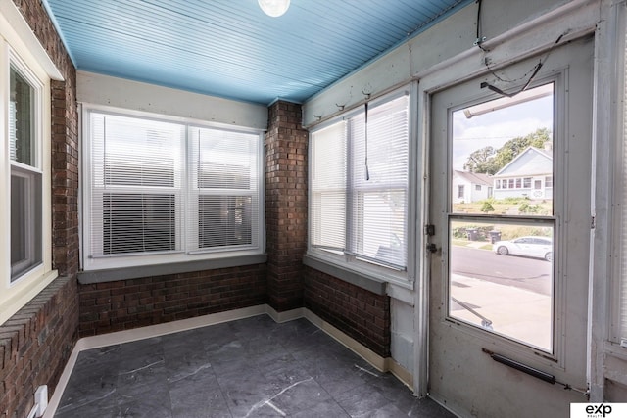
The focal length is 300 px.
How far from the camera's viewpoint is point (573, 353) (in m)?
1.61

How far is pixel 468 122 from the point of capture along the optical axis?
2.13 meters

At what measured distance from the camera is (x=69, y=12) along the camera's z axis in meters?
2.10

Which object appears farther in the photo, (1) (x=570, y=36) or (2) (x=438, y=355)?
(2) (x=438, y=355)

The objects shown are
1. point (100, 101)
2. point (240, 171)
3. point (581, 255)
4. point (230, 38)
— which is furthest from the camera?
point (240, 171)

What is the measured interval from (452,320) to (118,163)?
3574 mm

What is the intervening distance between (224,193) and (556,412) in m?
3.61

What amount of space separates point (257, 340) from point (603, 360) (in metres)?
2.86

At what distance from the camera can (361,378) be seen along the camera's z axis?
2619mm

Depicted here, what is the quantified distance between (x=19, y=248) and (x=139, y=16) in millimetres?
1813

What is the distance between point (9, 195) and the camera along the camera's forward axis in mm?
1761

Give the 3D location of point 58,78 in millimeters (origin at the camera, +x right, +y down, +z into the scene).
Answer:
(-2158, -1102, 2514)

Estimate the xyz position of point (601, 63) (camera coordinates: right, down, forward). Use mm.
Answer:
(1410, -716, 1458)

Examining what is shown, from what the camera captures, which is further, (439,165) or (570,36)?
(439,165)

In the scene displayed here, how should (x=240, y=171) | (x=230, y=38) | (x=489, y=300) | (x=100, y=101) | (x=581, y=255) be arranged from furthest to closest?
(x=240, y=171) > (x=100, y=101) > (x=230, y=38) > (x=489, y=300) > (x=581, y=255)

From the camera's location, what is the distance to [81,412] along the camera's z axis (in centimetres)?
215

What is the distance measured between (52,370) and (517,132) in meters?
3.58

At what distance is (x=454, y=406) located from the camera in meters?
2.19

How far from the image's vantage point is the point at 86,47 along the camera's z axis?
2580 millimetres

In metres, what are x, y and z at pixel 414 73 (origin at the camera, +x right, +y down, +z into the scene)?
(0.81, -1.08, 2.38)

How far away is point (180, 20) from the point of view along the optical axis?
2.18 metres

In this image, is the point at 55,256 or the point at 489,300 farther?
the point at 55,256

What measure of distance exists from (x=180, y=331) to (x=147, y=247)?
1069 millimetres
